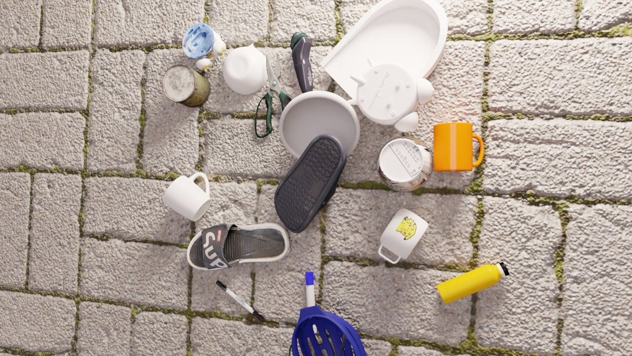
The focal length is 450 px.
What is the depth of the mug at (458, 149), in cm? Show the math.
Edges: (433, 146), (483, 146)
Actual span: about 10.5 cm
Span in pixels = 483 - 433 = 50 px
Distance from the camera = focal length * actual span / span in pixels = 450 * 10.5 / 50 = 94.5 cm
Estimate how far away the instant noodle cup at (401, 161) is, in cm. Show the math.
Edges: (377, 163), (432, 163)
Actual span: about 11.6 cm
Span in pixels = 432 - 377 = 55 px
Distance from the camera = focal length * actual span / span in pixels = 450 * 11.6 / 55 = 94.9 cm
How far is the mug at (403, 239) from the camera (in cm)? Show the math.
Edges: (416, 214), (385, 259)
Actual span: about 11.6 cm
Span in pixels = sqrt((416 - 385)^2 + (259 - 214)^2) = 55 px
Distance from the camera = focal length * actual span / span in pixels = 450 * 11.6 / 55 = 94.9 cm
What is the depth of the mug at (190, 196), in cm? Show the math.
Edges: (204, 173), (178, 213)
Actual span: about 11.5 cm
Span in pixels = sqrt((204 - 178)^2 + (213 - 173)^2) = 48 px
Distance from the camera = focal length * actual span / span in pixels = 450 * 11.5 / 48 = 107.8 cm
